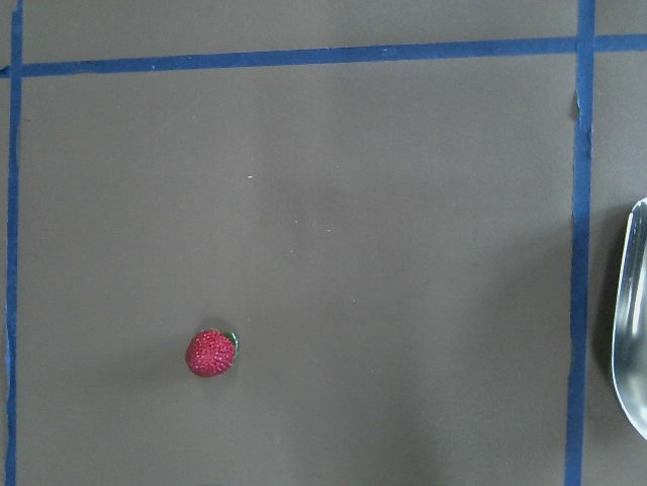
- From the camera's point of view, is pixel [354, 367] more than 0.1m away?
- yep
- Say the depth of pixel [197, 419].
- around 0.332m
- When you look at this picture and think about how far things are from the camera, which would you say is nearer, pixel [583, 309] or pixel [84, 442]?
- pixel [583, 309]
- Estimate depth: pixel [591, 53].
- around 0.288m
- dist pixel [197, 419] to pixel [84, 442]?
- around 0.092m
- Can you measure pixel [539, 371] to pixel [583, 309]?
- around 0.047m
